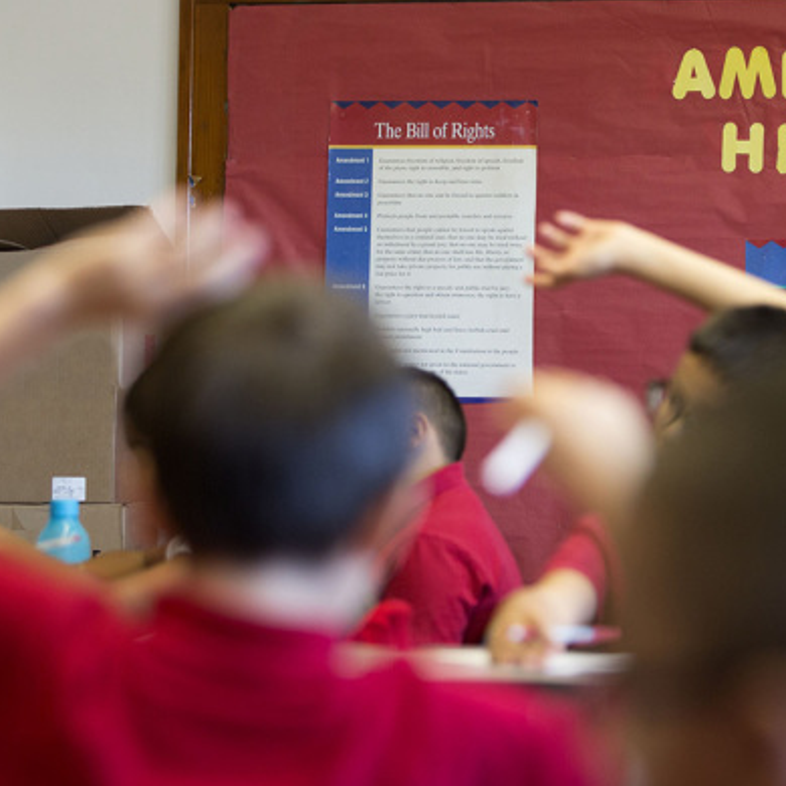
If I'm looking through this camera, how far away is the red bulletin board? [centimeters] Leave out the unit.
427
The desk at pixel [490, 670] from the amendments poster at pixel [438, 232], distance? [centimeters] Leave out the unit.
173
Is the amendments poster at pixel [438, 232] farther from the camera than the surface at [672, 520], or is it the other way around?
amendments poster at pixel [438, 232]
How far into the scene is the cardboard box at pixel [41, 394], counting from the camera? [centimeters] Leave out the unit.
416
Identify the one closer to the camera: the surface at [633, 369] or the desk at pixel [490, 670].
desk at pixel [490, 670]
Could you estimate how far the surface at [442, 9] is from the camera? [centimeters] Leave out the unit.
433
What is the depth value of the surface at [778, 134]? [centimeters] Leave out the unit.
425
